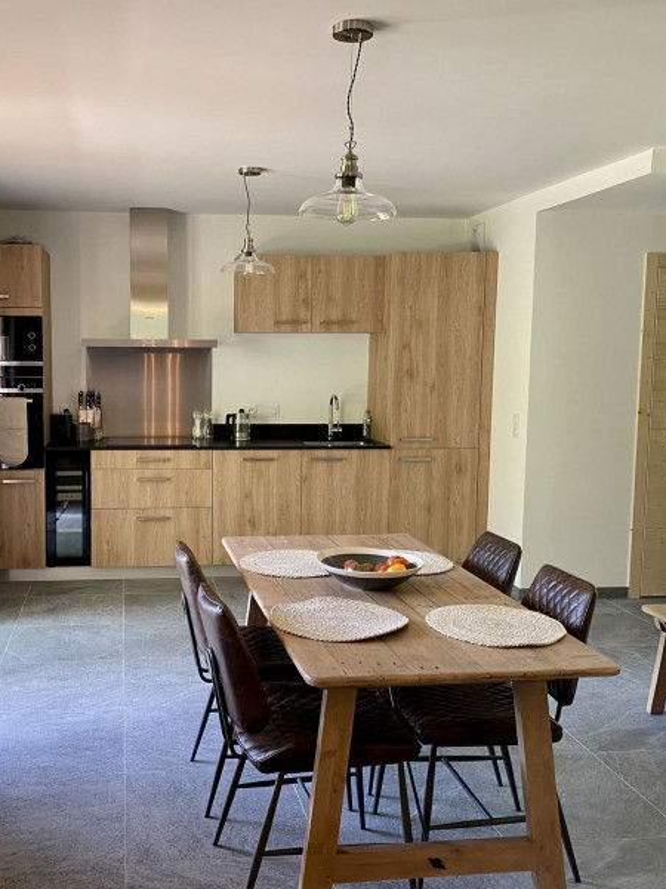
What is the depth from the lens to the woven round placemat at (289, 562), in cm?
329.1
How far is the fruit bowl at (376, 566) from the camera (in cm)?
302.5
